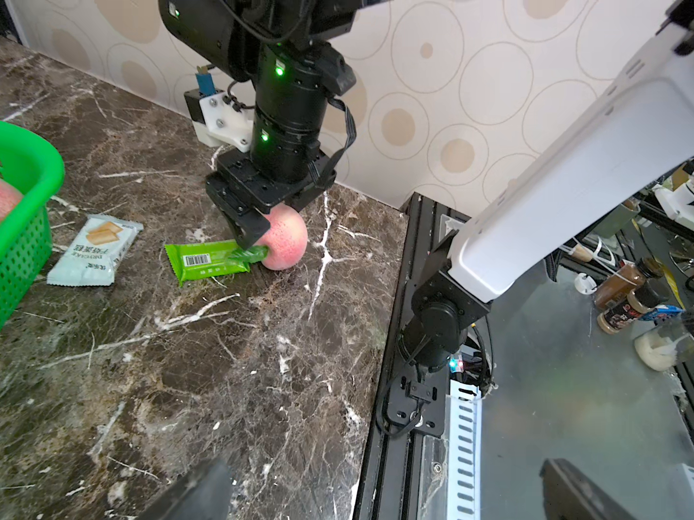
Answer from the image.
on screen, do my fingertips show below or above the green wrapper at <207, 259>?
below
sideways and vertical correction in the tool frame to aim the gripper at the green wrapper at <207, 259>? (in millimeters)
203 millimeters left, 55 millimeters down
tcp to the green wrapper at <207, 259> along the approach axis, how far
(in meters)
0.288 meters
